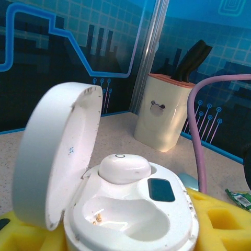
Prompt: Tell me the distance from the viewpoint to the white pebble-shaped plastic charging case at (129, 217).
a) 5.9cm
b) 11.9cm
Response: a)

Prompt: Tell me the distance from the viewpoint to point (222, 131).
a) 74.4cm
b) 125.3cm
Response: a)

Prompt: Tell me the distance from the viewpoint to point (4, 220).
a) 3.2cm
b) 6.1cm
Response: b)

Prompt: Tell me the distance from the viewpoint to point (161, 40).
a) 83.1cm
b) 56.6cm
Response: a)

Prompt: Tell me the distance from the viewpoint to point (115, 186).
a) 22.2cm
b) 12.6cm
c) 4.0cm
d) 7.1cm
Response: d)

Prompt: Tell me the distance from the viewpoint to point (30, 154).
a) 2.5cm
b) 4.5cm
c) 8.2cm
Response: b)

